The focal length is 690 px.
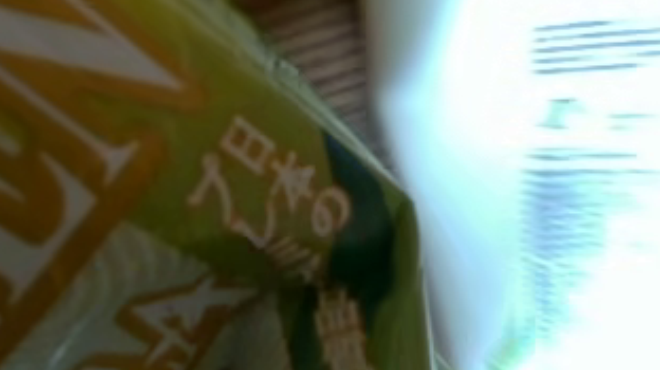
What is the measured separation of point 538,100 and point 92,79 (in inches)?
3.04

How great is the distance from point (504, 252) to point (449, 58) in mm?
40

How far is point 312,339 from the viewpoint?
6.4 centimetres

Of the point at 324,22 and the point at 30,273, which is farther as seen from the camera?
the point at 324,22

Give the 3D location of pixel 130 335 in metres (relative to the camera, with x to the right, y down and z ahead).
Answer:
(-0.018, 0.013, 0.061)

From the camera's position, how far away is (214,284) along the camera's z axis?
65 millimetres

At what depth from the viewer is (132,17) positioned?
56 millimetres

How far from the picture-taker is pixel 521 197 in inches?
4.80

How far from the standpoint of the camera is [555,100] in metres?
0.110

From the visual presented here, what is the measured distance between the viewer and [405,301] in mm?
67

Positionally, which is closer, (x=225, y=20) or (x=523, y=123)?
(x=225, y=20)

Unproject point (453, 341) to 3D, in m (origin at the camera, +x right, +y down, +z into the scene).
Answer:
(0.027, 0.034, 0.144)

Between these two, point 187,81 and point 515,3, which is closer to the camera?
point 187,81

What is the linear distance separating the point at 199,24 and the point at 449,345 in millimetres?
106

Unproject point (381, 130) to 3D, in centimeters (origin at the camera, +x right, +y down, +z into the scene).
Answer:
(1.0, -1.0, 12.7)

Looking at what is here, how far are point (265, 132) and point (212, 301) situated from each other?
17mm

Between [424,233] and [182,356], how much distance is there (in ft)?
0.250

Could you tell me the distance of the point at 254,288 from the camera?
0.067m

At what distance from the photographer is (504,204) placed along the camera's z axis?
12.4 centimetres

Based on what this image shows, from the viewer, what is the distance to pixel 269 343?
2.58 inches
